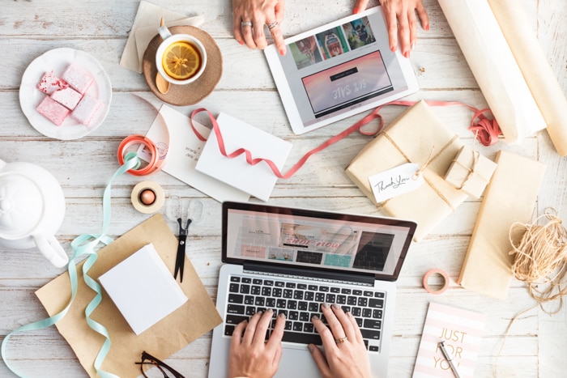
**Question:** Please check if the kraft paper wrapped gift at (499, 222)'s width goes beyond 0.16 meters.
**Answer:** No

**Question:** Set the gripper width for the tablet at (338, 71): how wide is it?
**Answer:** Approximately 0.22 meters

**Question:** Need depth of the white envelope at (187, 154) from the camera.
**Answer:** Approximately 1.24 meters

